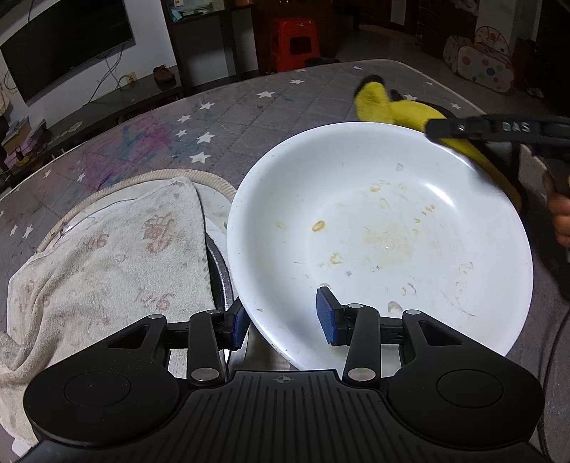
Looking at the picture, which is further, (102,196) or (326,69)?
(326,69)

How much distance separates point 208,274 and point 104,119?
1.619m

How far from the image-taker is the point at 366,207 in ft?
0.683

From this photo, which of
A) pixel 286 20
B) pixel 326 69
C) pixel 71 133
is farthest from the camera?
pixel 286 20

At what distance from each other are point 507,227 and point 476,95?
102.54 inches

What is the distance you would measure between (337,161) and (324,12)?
226.1 cm

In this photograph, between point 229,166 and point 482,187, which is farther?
point 229,166

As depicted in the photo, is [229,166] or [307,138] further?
[229,166]

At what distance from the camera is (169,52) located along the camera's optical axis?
146.9 cm

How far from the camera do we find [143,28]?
4.069 feet

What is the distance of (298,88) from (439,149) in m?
0.251

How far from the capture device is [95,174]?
0.937 feet

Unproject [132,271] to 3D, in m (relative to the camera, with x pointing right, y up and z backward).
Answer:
(-0.126, -0.030, -0.198)

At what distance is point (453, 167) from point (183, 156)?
0.276 meters

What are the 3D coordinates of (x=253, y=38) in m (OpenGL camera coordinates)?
(-0.218, 1.465, -1.585)

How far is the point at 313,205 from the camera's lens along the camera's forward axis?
21.1cm

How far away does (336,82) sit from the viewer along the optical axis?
0.372m

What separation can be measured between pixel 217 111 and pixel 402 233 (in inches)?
11.37

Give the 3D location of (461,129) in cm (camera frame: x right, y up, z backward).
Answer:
(13.6, 8.0, -15.8)

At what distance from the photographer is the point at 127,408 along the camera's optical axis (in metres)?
0.042

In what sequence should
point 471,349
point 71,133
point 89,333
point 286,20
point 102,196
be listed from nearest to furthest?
point 471,349
point 89,333
point 102,196
point 71,133
point 286,20

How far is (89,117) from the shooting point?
1.277 m

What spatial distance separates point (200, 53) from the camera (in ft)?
4.871
